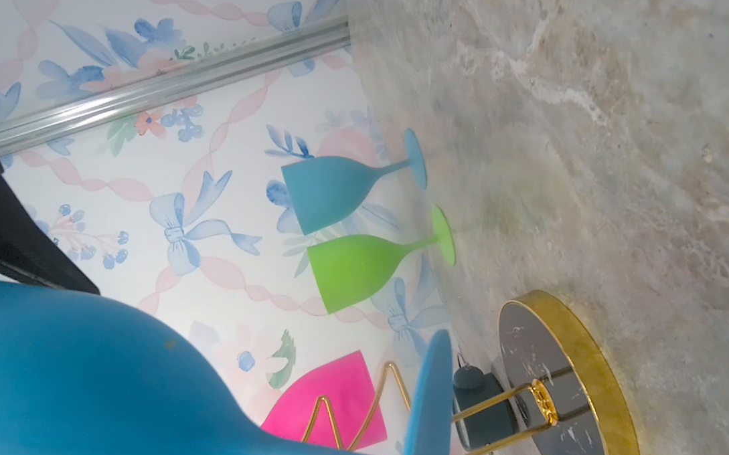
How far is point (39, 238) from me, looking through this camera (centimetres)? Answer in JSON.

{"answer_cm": 18.1}

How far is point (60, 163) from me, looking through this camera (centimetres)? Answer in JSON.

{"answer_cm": 85.3}

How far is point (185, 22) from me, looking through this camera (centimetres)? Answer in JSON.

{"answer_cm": 79.5}

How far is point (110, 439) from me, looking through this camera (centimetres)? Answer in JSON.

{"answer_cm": 9.5}

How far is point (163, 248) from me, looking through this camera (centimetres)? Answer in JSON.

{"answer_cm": 79.4}

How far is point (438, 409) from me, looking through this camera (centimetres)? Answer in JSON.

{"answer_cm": 10.3}

